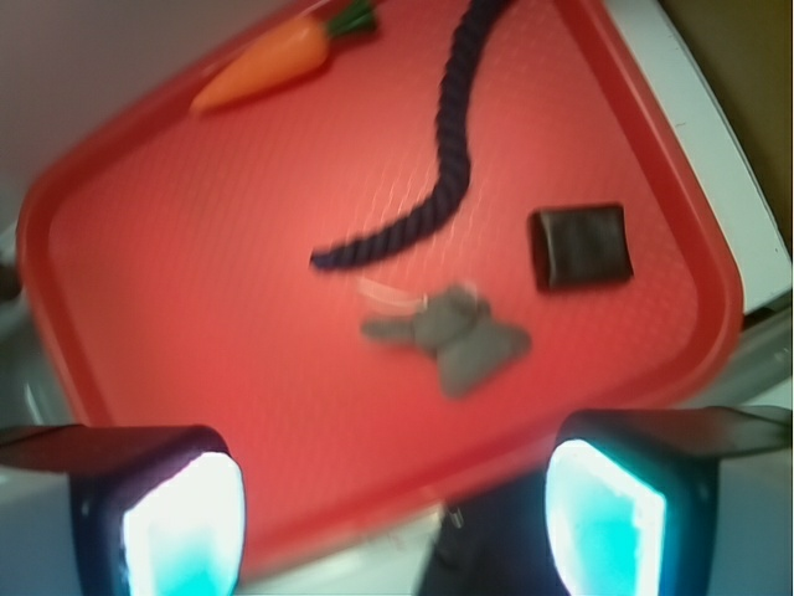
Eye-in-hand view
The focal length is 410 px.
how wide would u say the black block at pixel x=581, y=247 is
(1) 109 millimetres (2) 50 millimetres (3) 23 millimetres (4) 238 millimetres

2

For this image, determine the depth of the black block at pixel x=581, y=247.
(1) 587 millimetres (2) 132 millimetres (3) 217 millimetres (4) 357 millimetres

3

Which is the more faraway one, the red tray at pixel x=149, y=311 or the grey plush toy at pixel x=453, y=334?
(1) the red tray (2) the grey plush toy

1

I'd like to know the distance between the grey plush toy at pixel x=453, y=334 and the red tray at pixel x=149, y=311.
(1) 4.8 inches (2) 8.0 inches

2

